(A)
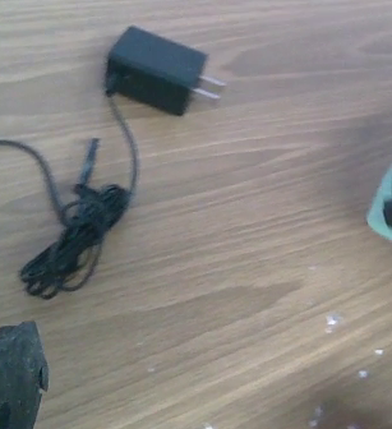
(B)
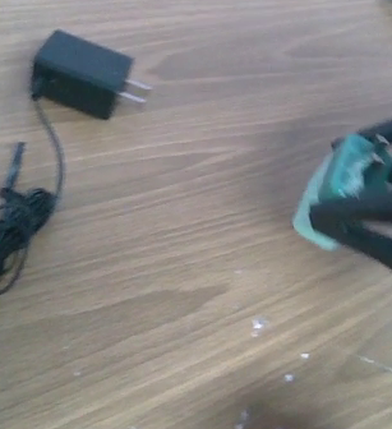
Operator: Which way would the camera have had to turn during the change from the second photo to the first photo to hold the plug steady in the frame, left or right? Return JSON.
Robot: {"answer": "right"}
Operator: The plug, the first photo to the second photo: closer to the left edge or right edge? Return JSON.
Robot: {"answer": "left edge"}
